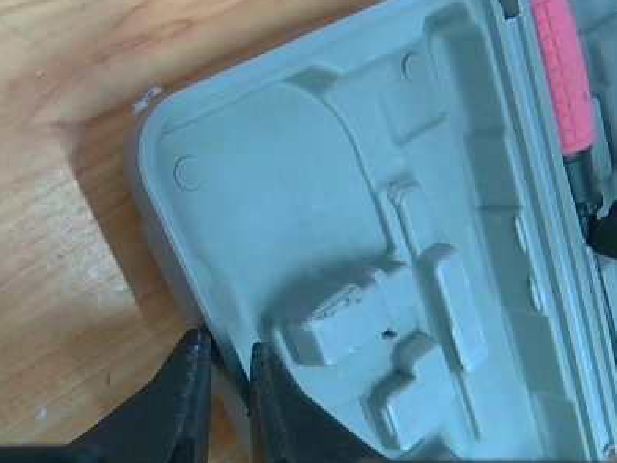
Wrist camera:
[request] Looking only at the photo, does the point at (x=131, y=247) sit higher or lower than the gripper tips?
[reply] higher
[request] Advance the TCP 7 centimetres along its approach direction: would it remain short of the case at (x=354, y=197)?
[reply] nope
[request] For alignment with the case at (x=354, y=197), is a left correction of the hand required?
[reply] nope
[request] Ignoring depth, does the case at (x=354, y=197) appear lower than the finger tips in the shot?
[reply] nope
